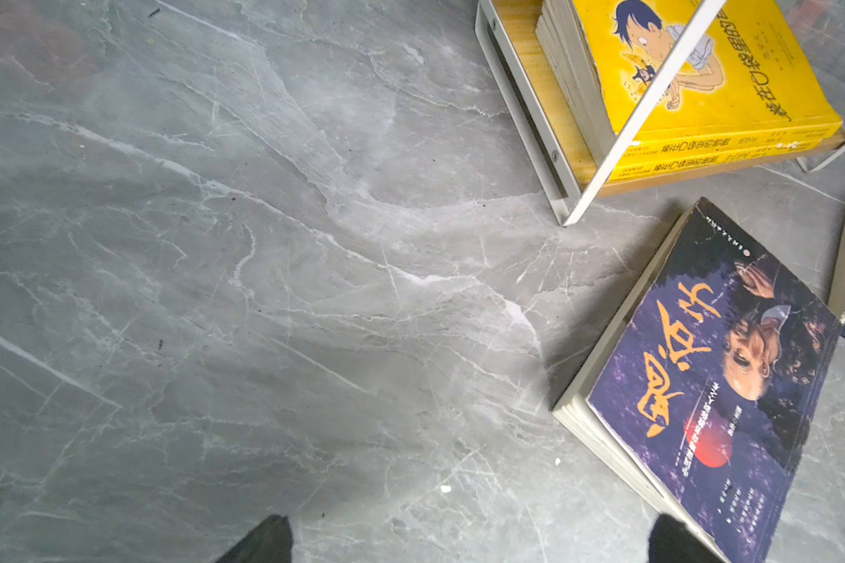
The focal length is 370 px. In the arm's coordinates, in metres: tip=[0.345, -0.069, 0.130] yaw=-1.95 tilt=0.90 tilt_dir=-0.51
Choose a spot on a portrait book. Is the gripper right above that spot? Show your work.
Portrait book: pixel (690, 398)
Going straight down, the gripper lands at: (434, 521)
Offset right in the picture ≈ 0.156 m
Offset up in the picture ≈ 0.062 m
Picture right, in the arm's axes = (cos(yaw), sin(yaw)) = (cos(-1.95), sin(-1.95)) = (-0.370, -0.929)
Picture up, in the arm's axes = (-sin(yaw), cos(yaw)) = (0.929, -0.370)
Move = offset right × picture right + offset up × picture up = 0.156 × (-0.370, -0.929) + 0.062 × (0.929, -0.370) = (0.000, -0.168) m
New position = tip + move = (0.345, -0.069) + (0.000, -0.168) = (0.345, -0.237) m
Distance to move = √(0.000² + (-0.168)²) = 0.168 m
Lined up (within 0.02 m)? 0.168 ≥ 0.02, so no
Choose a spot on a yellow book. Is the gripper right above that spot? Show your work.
Yellow book: pixel (745, 99)
Going straight down, the gripper lands at: (434, 521)
Offset right in the picture ≈ 0.220 m
Offset up in the picture ≈ 0.264 m
Picture right, in the arm's axes = (cos(yaw), sin(yaw)) = (cos(-1.95), sin(-1.95)) = (-0.370, -0.929)
Picture up, in the arm's axes = (-sin(yaw), cos(yaw)) = (0.929, -0.370)
Move = offset right × picture right + offset up × picture up = 0.220 × (-0.370, -0.929) + 0.264 × (0.929, -0.370) = (0.164, -0.302) m
New position = tip + move = (0.345, -0.069) + (0.164, -0.302) = (0.509, -0.371) m
Distance to move = √(0.164² + (-0.302)²) = 0.344 m
Lined up (within 0.02 m)? 0.344 ≥ 0.02, so no
